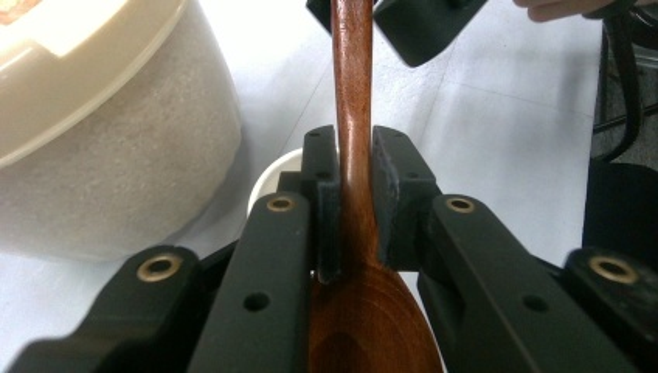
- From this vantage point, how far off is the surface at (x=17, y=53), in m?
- About 0.093 metres
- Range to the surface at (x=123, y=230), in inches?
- About 6.9 inches
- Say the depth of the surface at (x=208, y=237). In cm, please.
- About 22.1 centimetres
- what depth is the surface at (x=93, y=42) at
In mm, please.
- About 101 millimetres
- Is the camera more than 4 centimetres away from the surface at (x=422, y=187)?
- Yes
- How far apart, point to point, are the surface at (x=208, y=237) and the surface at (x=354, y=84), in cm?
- About 16.5 centimetres
